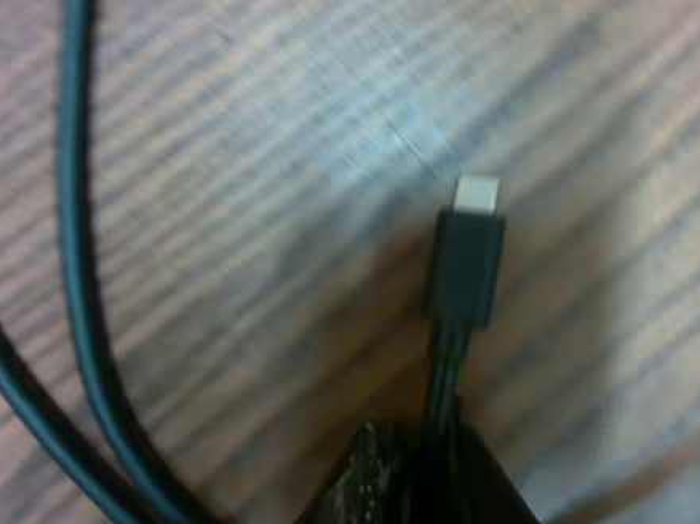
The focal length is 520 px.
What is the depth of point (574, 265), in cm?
9.8
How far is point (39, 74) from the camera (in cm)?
9.6
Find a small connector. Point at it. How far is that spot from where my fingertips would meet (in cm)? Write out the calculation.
Where the fingertips would meet: at (427, 450), depth ~ 9.5 cm
Small connector: at (470, 227), depth ~ 9.2 cm
Ahead = object depth - fingertip depth = 9.2 - 9.5 = -0.3 cm
Right of the fingertips ~ 0.8 cm
Down from the fingertips ~ -4.1 cm
Total distance = sqrt(ahead**2 + right**2 + down**2) = sqrt((-0.3)**2 + 0.8**2 + (-4.1)**2) = 4.2 cm
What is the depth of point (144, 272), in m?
0.098
